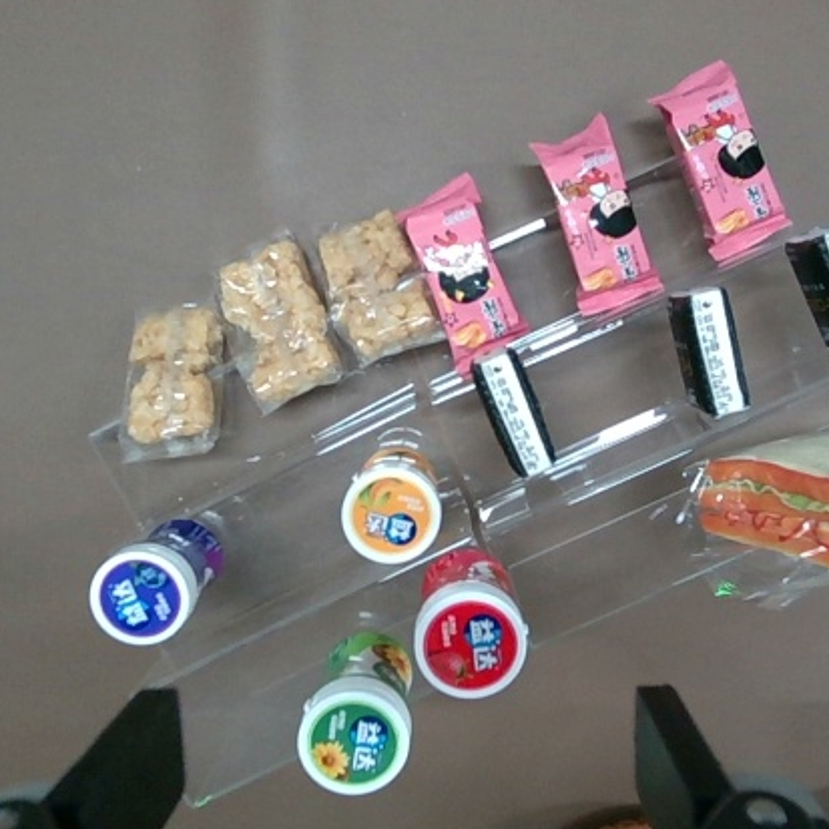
Would shifting the blue-capped bottle near (157, 581) to the right, in the camera's view, reduce its clearance from the green gum? -> yes
Which direction in the picture, right or left, would the blue-capped bottle near (157, 581) travel if it were pushed directly away from the gripper? -> left
If a scanner read this picture from top to bottom, which of the orange-capped bottle near (392, 506) or the green gum would get scanned first? -> the orange-capped bottle
